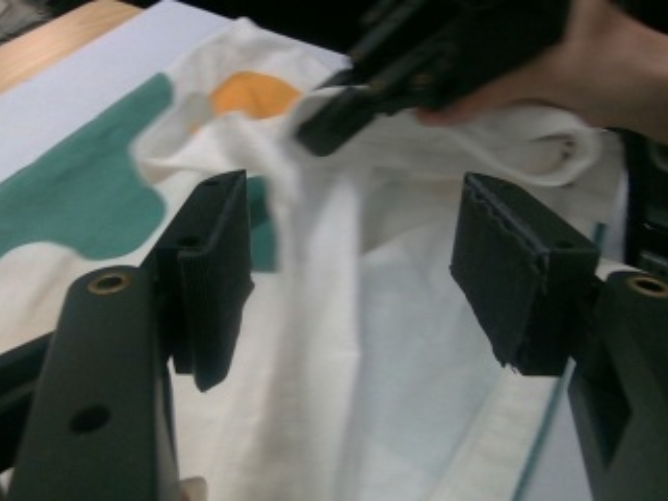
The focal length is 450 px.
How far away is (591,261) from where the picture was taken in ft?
0.256

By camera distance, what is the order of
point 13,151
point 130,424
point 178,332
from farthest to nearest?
point 13,151 > point 178,332 > point 130,424

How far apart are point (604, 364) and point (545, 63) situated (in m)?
0.165

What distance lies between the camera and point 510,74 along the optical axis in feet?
0.642

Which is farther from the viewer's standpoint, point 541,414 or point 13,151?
point 13,151

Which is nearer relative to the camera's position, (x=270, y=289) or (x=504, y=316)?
(x=504, y=316)

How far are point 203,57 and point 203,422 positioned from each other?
10.58 inches

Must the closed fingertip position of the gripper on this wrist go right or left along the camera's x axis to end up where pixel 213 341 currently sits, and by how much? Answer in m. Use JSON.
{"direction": "left", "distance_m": 0.025}

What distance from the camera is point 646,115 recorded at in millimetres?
222

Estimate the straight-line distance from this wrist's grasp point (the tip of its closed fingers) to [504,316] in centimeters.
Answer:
4.0

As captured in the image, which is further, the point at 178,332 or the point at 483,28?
the point at 483,28

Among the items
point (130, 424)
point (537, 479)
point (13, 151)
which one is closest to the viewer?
point (130, 424)

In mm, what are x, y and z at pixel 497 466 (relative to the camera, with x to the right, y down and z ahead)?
(80, 106, 223)

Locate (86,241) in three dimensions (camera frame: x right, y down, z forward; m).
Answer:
(-0.153, -0.006, 0.274)

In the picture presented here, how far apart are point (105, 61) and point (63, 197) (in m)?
0.194

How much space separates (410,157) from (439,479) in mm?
163

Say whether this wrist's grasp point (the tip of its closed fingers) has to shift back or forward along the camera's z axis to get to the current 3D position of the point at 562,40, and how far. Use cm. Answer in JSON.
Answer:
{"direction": "forward", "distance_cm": 8.1}

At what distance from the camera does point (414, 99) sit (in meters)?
0.197

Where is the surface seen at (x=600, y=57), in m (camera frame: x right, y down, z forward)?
(0.117, -0.085, 0.201)

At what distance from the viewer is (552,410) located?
0.243 m

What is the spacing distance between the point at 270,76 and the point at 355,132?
6.63 inches

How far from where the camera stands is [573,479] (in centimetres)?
22.3

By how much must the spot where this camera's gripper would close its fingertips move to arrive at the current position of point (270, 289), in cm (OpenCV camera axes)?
(-3.7, 2.6, 13.8)

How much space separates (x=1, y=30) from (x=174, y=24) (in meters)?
1.633

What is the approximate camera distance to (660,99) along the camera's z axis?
21.4 centimetres

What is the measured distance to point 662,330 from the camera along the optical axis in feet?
0.213

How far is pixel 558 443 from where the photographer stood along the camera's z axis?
23.3cm
